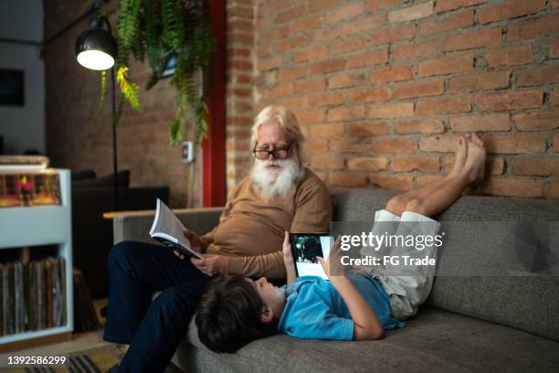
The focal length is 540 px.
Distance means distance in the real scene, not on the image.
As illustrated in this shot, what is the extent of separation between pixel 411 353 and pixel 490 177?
0.97 m

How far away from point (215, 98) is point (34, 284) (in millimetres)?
1444

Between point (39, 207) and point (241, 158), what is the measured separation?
3.93ft

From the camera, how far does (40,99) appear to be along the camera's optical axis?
720cm

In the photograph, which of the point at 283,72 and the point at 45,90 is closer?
the point at 283,72

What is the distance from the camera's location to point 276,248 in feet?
7.22

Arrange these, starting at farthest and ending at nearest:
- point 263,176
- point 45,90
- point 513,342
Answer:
point 45,90, point 263,176, point 513,342

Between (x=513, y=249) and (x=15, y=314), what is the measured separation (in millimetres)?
2150

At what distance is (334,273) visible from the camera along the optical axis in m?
1.53

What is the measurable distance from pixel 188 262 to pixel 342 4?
1469mm

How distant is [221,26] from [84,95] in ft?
9.55

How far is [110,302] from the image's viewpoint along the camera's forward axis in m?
2.07

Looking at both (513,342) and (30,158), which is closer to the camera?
(513,342)

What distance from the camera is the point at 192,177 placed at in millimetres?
3467

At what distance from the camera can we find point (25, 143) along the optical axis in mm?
7113

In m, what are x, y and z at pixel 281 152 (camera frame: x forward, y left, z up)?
(2.27, -0.01, 0.15)

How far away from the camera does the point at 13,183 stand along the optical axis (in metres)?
2.53

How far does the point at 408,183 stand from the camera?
7.79 ft

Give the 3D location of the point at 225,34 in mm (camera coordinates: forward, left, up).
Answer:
(3273, 332, 929)

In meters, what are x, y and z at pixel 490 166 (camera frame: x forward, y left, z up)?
(2.06, -0.81, 0.08)

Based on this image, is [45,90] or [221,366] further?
[45,90]

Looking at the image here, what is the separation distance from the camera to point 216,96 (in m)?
3.24

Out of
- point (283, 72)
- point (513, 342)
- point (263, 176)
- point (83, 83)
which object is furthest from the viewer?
point (83, 83)
